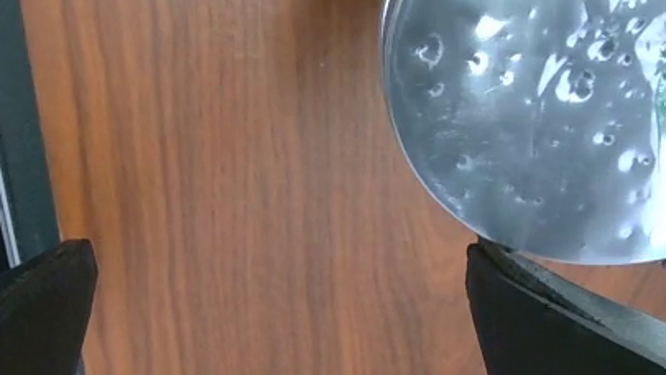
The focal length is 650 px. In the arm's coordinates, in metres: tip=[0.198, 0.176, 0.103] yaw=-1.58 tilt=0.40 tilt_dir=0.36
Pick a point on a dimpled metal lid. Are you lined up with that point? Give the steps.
Dimpled metal lid: at (589, 15)
Going straight down, the gripper lands at: (321, 94)
Offset right in the picture ≈ 0.055 m
Offset up in the picture ≈ 0.059 m
Picture right, in the arm's axes = (cos(yaw), sin(yaw)) = (cos(-1.58), sin(-1.58)) = (-0.009, -1.000)
Picture up, in the arm's axes = (-sin(yaw), cos(yaw)) = (1.000, -0.009)
Move = offset right × picture right + offset up × picture up = 0.055 × (-0.009, -1.000) + 0.059 × (1.000, -0.009) = (0.059, -0.056) m
Target = tip + move = (0.198, 0.176) + (0.059, -0.056) = (0.257, 0.120) m
Distance to move = √(0.059² + (-0.056)²) = 0.081 m
Lined up (within 0.02 m)? 0.081 ≥ 0.02, so no
